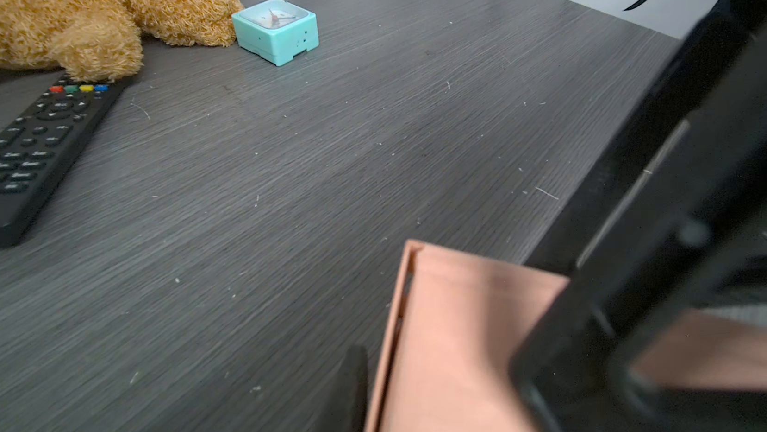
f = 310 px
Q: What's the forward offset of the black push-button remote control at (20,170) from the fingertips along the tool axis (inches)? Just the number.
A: 4.1
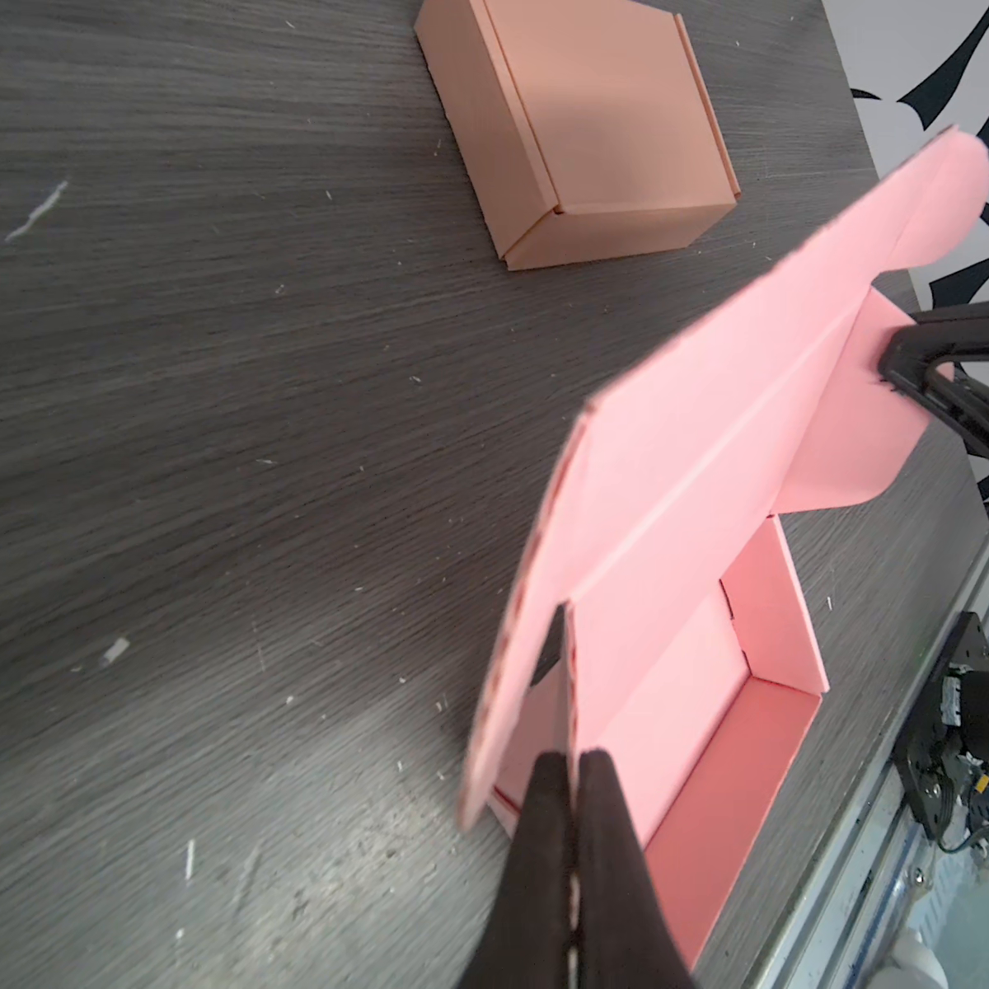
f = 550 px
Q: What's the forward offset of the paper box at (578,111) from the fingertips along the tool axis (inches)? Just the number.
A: 8.5
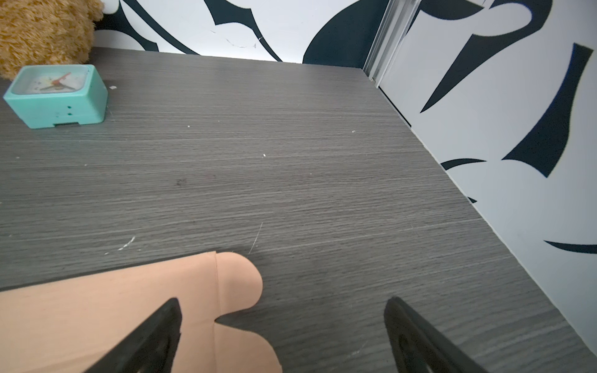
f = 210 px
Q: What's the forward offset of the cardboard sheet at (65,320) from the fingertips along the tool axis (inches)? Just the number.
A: 0.6
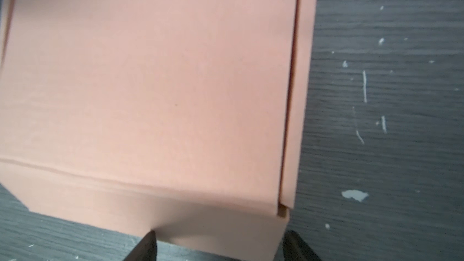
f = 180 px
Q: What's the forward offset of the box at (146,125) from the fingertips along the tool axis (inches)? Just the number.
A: 0.3
